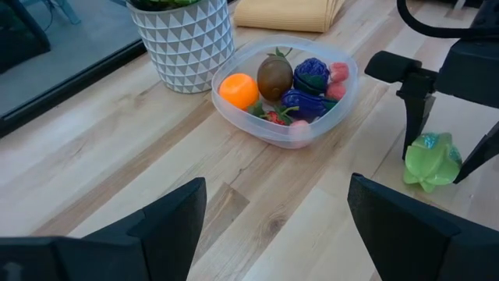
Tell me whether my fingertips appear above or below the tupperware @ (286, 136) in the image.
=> The fingertips appear below the tupperware @ (286, 136) in the image.
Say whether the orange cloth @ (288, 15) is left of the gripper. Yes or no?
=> no
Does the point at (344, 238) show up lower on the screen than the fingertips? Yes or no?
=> Yes.
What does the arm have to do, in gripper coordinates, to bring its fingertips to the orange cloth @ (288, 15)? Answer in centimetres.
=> The TCP reaches the orange cloth @ (288, 15) after a tool-frame translation of 5.7 centimetres to the right, 11.9 centimetres up and 42.3 centimetres forward.
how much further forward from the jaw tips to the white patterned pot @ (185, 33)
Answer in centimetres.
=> I'd say 25.0 centimetres.
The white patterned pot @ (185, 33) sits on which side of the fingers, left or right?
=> Left for the white patterned pot @ (185, 33).
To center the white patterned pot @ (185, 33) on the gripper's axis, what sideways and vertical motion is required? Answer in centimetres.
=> It's 9.5 centimetres to the left and 7.7 centimetres up.
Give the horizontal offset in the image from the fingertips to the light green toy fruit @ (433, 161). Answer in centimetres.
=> About 16.7 centimetres to the right.
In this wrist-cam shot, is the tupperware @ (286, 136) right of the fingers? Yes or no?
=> yes
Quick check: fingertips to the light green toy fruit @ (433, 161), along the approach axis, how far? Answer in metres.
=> It's 0.127 metres.
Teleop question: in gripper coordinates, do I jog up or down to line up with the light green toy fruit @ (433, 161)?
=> Shift down.
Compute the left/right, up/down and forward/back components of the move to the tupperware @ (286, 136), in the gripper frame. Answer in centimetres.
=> In the end effector's own frame, reaching the tupperware @ (286, 136) takes a move of 2.8 centimetres to the right, 3.4 centimetres down and 16.9 centimetres forward.
